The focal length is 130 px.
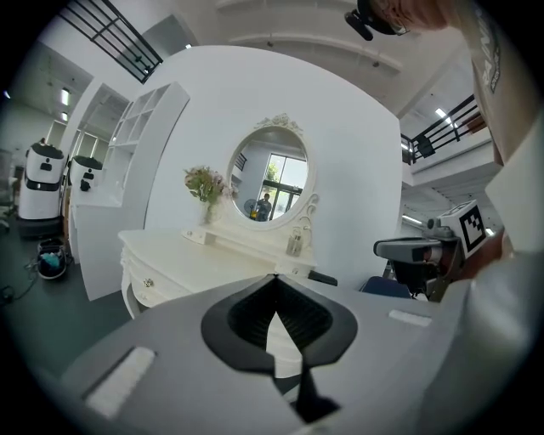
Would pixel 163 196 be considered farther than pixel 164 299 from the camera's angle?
Yes

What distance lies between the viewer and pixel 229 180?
2.415ft

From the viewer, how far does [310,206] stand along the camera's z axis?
2.101 feet

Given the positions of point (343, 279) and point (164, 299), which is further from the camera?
point (343, 279)

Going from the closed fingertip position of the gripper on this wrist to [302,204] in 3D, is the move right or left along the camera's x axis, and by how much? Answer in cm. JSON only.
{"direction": "right", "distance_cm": 13.8}

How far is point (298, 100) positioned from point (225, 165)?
2.239 ft

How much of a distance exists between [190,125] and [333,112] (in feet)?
3.566

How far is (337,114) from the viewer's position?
674mm

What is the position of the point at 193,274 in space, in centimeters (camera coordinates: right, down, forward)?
(-25.7, 18.9, 35.3)

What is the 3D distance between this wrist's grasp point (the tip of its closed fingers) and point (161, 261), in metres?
0.469

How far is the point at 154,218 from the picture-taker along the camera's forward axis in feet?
2.732

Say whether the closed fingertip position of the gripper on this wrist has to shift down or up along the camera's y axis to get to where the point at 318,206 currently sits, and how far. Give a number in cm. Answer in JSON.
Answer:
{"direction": "up", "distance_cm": 10.6}

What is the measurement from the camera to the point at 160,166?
33.00 inches

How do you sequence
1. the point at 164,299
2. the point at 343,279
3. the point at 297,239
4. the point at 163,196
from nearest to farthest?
the point at 164,299 < the point at 297,239 < the point at 343,279 < the point at 163,196

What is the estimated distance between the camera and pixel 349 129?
2.182 ft

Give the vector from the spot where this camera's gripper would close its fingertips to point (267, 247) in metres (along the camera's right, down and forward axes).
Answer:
(-0.038, 0.102, 0.513)

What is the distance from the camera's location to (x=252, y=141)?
0.749 metres

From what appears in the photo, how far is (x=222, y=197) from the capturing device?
27.69 inches

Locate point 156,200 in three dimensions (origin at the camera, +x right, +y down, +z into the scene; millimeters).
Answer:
(-952, -126, 832)

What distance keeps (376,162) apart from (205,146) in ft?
3.767

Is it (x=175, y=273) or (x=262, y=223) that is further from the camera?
(x=262, y=223)

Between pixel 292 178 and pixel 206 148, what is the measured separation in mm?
636

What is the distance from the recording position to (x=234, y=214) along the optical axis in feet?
2.319

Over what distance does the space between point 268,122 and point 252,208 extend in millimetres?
526

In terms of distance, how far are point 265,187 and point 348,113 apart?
0.778 meters

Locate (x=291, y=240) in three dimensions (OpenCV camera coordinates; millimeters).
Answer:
(84, 111, 571)

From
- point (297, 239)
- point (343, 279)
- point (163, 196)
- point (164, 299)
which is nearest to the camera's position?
point (164, 299)
